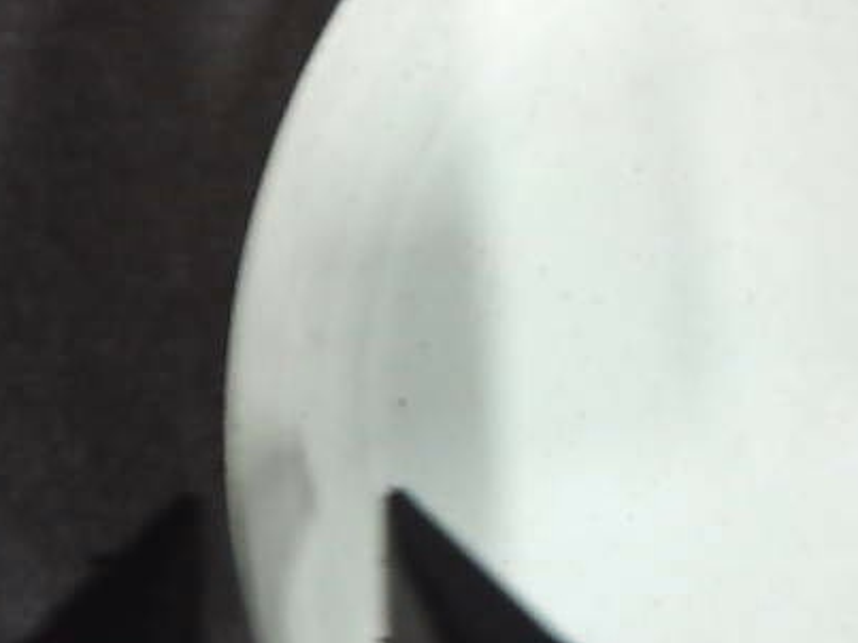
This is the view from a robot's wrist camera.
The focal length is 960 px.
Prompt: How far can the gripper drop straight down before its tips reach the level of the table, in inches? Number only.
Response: 0.7

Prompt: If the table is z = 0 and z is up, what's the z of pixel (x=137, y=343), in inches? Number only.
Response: 0.0

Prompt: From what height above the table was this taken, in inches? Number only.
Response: 5.4

